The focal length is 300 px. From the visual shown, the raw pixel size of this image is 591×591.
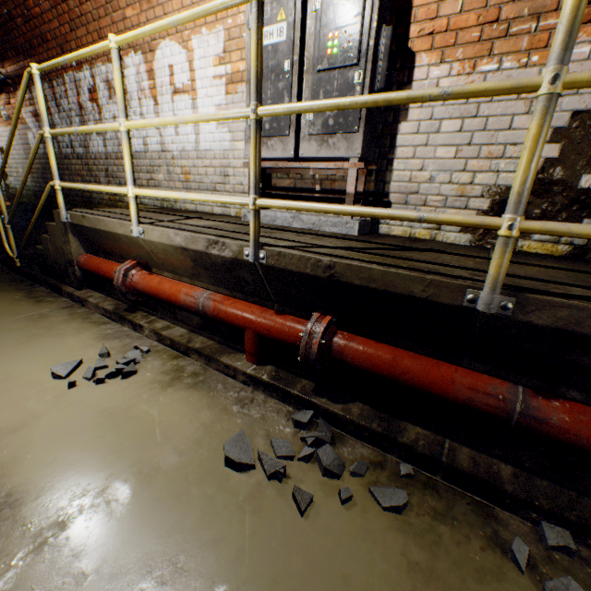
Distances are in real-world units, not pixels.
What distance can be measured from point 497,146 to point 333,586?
2.76 m

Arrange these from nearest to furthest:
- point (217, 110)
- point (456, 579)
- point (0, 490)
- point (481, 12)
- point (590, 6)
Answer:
point (456, 579)
point (0, 490)
point (590, 6)
point (481, 12)
point (217, 110)

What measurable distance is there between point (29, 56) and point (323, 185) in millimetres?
6052

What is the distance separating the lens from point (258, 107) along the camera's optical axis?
1.55m

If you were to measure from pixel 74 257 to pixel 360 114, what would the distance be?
320 centimetres

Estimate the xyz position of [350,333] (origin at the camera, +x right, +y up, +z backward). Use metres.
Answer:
(0.33, -0.23, -1.75)

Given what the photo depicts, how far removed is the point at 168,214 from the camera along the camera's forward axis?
3350mm

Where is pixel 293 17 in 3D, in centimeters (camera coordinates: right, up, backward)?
(-2, 226, -239)

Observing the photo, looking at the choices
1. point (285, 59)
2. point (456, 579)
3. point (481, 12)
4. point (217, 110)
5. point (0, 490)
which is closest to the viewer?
point (456, 579)

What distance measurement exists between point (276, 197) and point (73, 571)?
122 inches

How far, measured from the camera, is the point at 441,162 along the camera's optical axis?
7.79 ft

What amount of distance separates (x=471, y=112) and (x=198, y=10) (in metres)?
1.93

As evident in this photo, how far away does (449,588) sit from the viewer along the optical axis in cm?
107

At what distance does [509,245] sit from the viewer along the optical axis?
1128 millimetres

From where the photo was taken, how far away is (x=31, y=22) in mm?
4562

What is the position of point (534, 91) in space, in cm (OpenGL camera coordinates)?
(81, 69, -100)

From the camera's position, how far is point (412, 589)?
1059mm

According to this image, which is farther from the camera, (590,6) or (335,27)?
(335,27)

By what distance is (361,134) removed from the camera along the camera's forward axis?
236 cm

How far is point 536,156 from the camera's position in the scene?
1.03 meters

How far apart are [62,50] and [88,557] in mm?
6480

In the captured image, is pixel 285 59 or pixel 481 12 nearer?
pixel 481 12

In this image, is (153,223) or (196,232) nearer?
(196,232)
